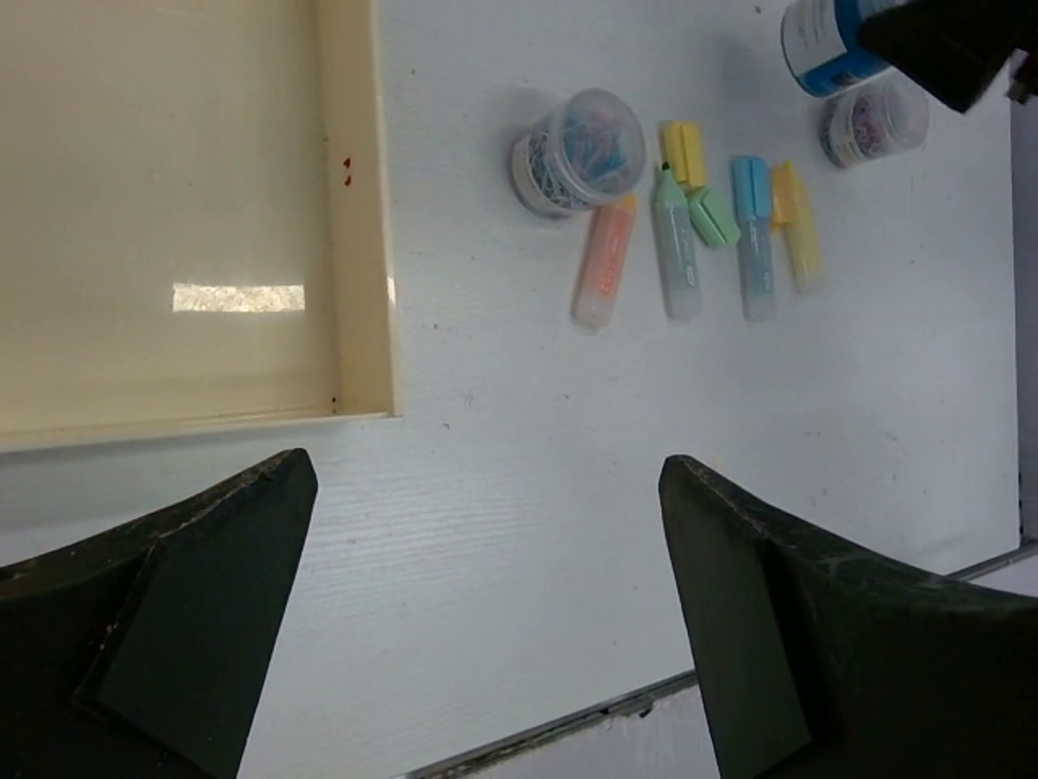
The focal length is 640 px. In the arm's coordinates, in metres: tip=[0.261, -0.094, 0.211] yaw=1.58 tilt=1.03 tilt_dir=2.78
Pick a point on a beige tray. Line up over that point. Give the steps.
Beige tray: pixel (197, 271)
Spot straight below the gripper: (300, 442)
Offset right in the picture ≈ -0.049 m
Offset up in the picture ≈ 0.079 m
Picture right, in the arm's axes = (cos(yaw), sin(yaw)) = (cos(1.58), sin(1.58)) = (-0.009, 1.000)
Picture up, in the arm's axes = (-sin(yaw), cos(yaw)) = (-1.000, -0.009)
Move = offset right * picture right + offset up * picture up = -0.049 * (-0.009, 1.000) + 0.079 * (-1.000, -0.009) = (-0.079, -0.050) m
New position = tip + move = (0.261, -0.094) + (-0.079, -0.050) = (0.182, -0.144) m
Distance to move = sqrt((-0.079)^2 + (-0.050)^2) = 0.093 m
Lined up to begin with (within 0.02 m)? 0.093 >= 0.02, so no
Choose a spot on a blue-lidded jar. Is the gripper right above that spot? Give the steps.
Blue-lidded jar: pixel (827, 60)
Spot straight below the gripper: (300, 442)
Offset right in the picture ≈ 0.290 m
Offset up in the picture ≈ 0.231 m
Picture right, in the arm's axes = (cos(yaw), sin(yaw)) = (cos(1.58), sin(1.58)) = (-0.009, 1.000)
Picture up, in the arm's axes = (-sin(yaw), cos(yaw)) = (-1.000, -0.009)
Move = offset right * picture right + offset up * picture up = 0.290 * (-0.009, 1.000) + 0.231 * (-1.000, -0.009) = (-0.234, 0.288) m
New position = tip + move = (0.261, -0.094) + (-0.234, 0.288) = (0.027, 0.194) m
Distance to move = sqrt((-0.234)^2 + 0.288^2) = 0.371 m
Lined up (within 0.02 m)? 0.371 >= 0.02, so no
